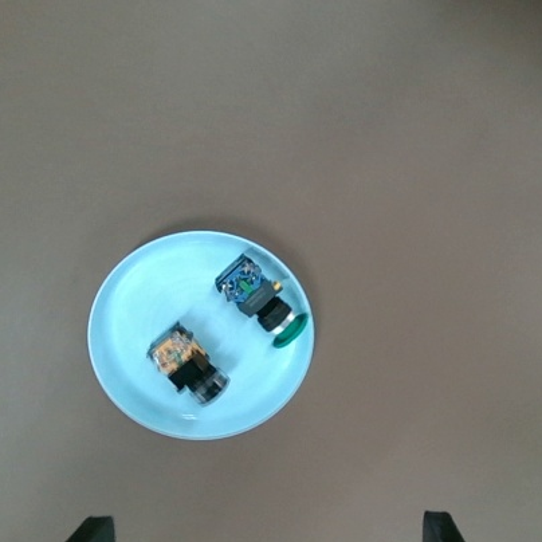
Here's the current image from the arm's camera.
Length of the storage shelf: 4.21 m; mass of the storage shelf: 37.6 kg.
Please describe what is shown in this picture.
Two small electrical components resembling push-button switches, one of them with a green cap, rest on a light blue plate on a plain brownish surface, with two dark gripper tips visible at the bottom edge.
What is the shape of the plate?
Round
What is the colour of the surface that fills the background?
Greyish brown
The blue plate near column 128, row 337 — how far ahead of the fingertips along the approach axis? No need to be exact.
Depth-wise, along the approach, the blue plate near column 128, row 337 lies in front of the fingers by 11 inches.
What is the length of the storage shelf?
The length of the storage shelf is 4.21 m.
